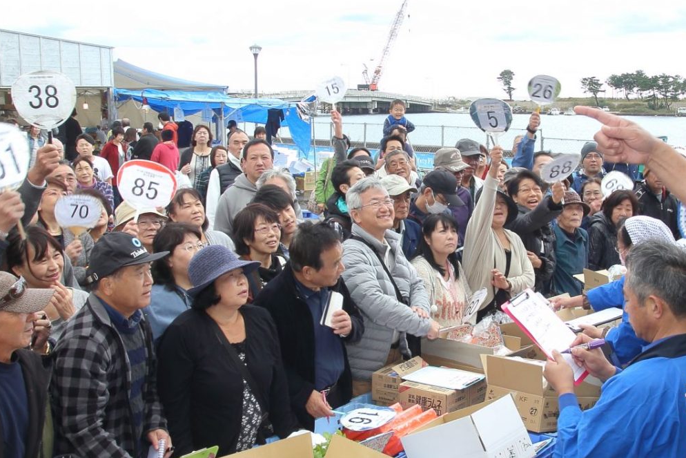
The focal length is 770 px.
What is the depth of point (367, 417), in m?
3.871
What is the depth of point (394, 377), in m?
4.336
